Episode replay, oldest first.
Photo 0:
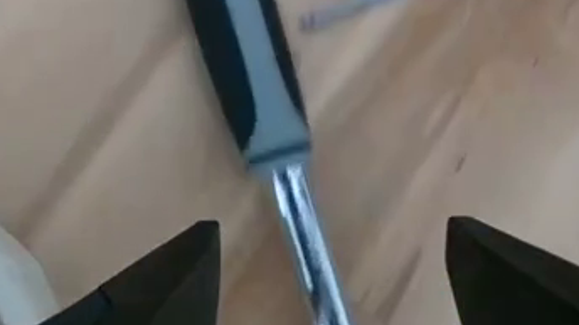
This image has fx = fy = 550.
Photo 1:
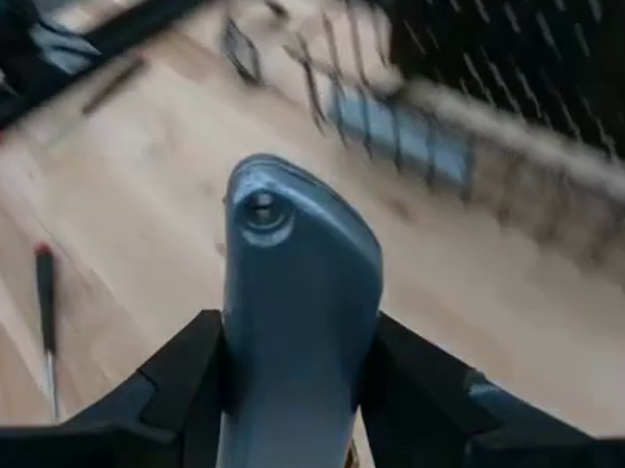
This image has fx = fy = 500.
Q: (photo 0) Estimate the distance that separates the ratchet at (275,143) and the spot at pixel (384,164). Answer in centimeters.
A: 4.6
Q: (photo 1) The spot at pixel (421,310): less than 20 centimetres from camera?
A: no
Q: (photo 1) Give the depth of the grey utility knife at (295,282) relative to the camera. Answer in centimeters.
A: 7.9
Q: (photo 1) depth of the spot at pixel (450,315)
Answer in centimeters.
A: 38.2
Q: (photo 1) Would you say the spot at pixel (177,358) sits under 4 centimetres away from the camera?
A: no
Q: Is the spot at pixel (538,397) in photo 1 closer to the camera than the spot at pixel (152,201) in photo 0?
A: no
